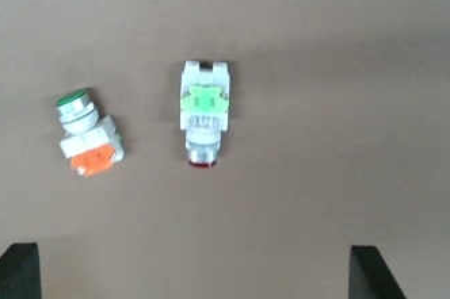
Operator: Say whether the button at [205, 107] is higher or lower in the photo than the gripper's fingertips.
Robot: Higher
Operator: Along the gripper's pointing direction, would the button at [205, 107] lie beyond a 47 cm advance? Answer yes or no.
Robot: No
